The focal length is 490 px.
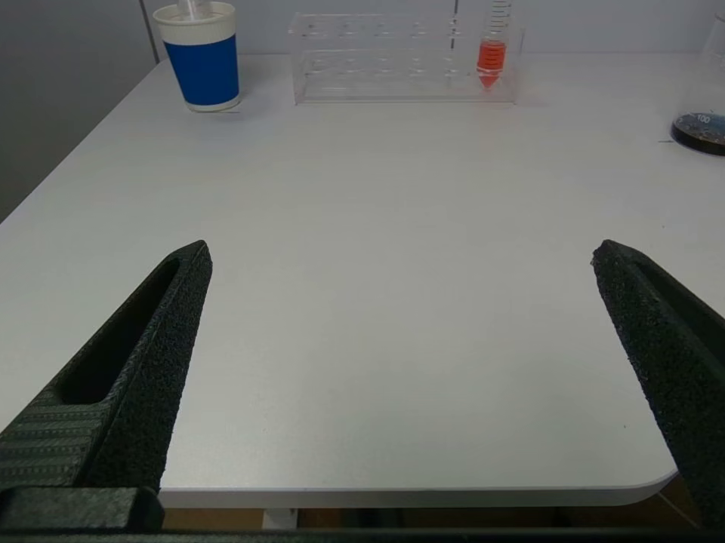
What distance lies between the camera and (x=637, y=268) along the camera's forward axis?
0.336 feet

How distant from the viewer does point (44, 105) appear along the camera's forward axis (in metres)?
0.759

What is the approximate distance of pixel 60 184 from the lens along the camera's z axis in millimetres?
415

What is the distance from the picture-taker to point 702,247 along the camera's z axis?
331 mm

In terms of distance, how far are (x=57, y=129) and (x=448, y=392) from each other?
820 mm

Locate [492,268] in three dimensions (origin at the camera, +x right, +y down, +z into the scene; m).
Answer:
(0.085, -0.002, 0.319)

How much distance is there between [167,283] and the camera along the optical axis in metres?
0.103

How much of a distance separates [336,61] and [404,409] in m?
0.413

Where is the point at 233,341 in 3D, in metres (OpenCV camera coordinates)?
(-0.073, 0.040, 0.277)

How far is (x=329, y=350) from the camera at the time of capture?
27.0 centimetres

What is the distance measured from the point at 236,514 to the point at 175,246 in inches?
7.40

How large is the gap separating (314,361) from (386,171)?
20.8 centimetres

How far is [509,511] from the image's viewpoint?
0.725ft

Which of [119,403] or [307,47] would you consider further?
[307,47]

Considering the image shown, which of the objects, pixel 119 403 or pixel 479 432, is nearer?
pixel 119 403

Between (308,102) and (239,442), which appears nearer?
(239,442)

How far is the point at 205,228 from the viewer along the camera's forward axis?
36.0cm

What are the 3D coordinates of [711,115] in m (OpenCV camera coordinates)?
(0.308, -0.138, 0.422)

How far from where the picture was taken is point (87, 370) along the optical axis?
0.081m

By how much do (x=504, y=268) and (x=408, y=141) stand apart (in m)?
0.193

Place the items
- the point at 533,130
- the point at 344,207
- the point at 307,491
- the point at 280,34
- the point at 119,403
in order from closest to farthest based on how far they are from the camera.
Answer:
the point at 119,403, the point at 307,491, the point at 344,207, the point at 533,130, the point at 280,34

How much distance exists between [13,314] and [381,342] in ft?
0.742

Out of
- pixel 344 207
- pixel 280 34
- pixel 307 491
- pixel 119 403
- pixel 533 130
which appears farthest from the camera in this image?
pixel 280 34
